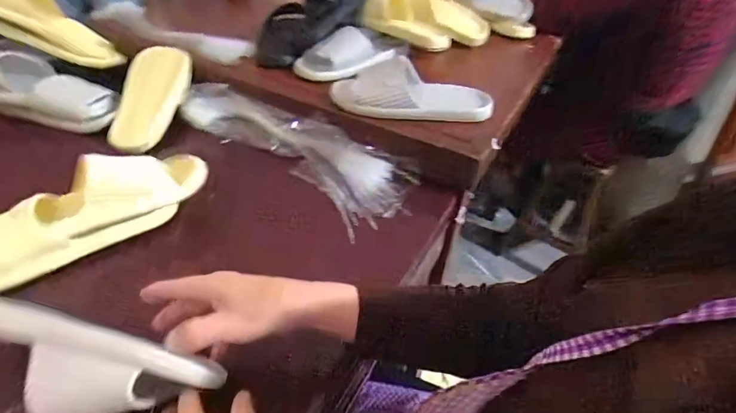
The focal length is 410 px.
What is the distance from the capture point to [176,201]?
0.539m

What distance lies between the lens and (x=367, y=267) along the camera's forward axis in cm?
66.7

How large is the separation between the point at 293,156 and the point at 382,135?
0.512ft

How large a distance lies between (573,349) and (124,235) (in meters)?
0.516

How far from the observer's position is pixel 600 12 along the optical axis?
1146mm

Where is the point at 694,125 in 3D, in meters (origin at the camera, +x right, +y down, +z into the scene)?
(0.990, -0.247, 1.253)

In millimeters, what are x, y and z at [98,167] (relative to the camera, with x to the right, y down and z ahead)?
(-329, -48, 505)

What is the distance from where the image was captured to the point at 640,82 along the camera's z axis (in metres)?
1.264

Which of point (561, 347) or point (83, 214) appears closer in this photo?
point (561, 347)

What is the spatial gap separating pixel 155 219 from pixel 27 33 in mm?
560

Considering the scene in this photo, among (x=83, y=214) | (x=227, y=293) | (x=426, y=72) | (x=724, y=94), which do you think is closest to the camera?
(x=227, y=293)

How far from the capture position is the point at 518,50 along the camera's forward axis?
106.2 centimetres

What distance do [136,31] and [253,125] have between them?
0.358m

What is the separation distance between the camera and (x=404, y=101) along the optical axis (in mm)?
652

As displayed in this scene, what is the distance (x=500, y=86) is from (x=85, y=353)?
1.115 meters

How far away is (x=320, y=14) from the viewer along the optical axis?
878 mm

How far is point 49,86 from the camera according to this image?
745mm

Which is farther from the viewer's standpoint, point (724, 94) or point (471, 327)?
point (724, 94)

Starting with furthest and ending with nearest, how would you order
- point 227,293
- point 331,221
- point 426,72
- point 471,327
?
point 426,72
point 331,221
point 471,327
point 227,293

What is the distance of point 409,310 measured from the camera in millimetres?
596

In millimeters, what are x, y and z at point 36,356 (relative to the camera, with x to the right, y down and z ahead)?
(-268, 121, 334)

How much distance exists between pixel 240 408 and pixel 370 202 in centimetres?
36.1

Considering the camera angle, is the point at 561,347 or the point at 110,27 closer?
the point at 561,347
